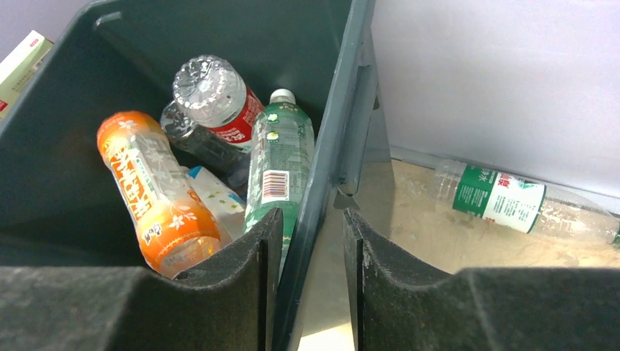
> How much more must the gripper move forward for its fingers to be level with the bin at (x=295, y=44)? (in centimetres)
20.1 cm from the fingertips.
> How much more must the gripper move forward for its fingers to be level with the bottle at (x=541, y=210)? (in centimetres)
11.7 cm from the fingertips.
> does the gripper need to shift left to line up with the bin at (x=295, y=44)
Yes.
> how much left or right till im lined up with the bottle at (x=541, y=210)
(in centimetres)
From here, 26.3 cm right.
